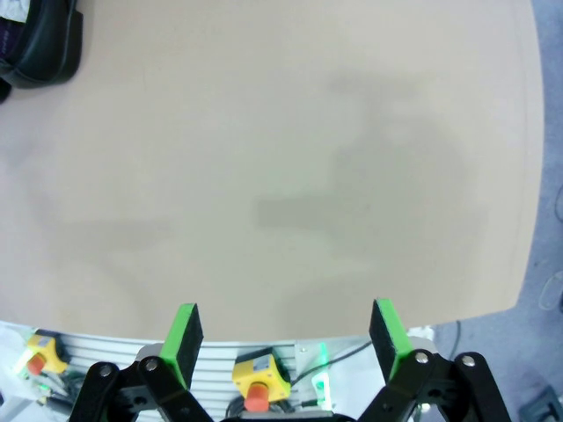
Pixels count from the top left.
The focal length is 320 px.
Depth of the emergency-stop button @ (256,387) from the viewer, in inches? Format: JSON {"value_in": 18.2}
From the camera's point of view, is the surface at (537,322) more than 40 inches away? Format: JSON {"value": true}
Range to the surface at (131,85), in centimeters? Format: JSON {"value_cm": 26.2}
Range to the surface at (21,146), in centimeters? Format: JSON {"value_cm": 28.1}
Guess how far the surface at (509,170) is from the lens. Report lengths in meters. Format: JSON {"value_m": 0.275}
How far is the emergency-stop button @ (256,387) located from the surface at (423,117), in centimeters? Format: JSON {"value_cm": 44.8}
